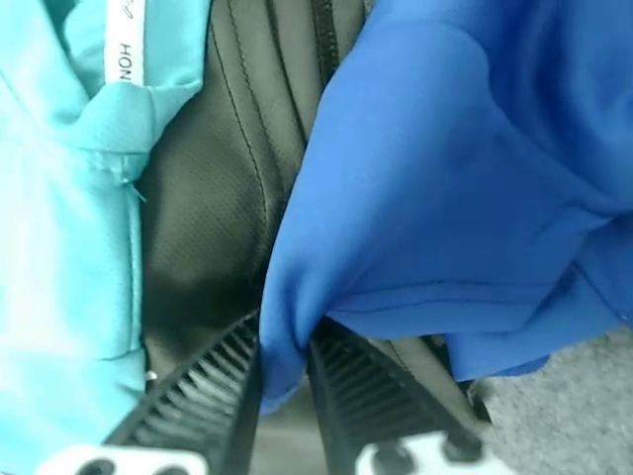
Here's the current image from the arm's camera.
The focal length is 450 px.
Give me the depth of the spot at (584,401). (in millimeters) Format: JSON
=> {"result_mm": 177}
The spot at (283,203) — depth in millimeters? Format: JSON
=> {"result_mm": 137}
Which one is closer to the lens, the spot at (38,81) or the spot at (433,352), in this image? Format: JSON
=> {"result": "spot at (38,81)"}
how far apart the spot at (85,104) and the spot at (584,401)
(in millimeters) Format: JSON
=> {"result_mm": 202}
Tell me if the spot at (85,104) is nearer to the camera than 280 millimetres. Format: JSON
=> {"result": true}
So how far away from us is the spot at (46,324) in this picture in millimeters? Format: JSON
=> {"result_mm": 110}
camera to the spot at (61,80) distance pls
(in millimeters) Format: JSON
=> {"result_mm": 114}
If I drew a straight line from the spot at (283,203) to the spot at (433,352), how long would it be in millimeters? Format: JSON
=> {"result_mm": 83}
